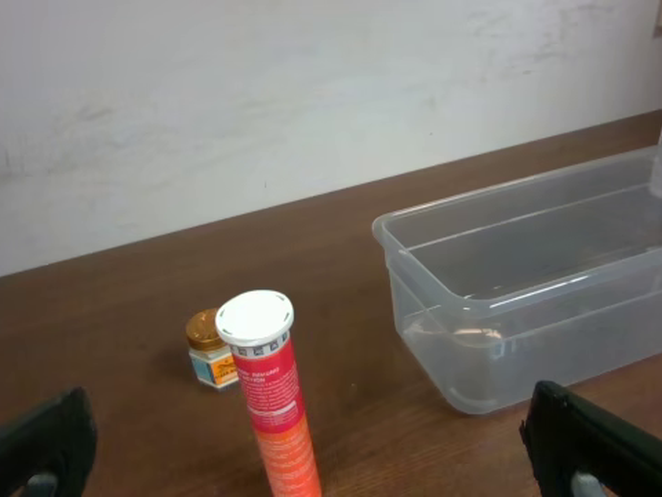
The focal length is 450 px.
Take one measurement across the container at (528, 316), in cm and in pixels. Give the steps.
Actual span ≈ 15.8 cm
Opposite edges: (557, 170), (608, 371)
Span in the image = sqrt((608 - 557)^2 + (371 - 170)^2) = 207 px
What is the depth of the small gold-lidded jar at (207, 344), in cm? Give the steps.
Actual span ≈ 5.8 cm
Opposite edges: (197, 314), (221, 386)
Span in the image = sqrt((221 - 197)^2 + (386 - 314)^2) = 76 px
Distance = focal length * actual span / span in the image = 450 * 5.8 / 76 = 34.3 cm
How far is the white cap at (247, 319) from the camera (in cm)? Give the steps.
Actual span ≈ 3.2 cm
Opposite edges: (216, 327), (293, 308)
Span in the image = sqrt((293 - 216)^2 + (327 - 308)^2) = 79 px
Distance = focal length * actual span / span in the image = 450 * 3.2 / 79 = 18.2 cm
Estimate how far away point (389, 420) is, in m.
0.300
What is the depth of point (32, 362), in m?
0.411
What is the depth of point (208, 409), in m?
0.332
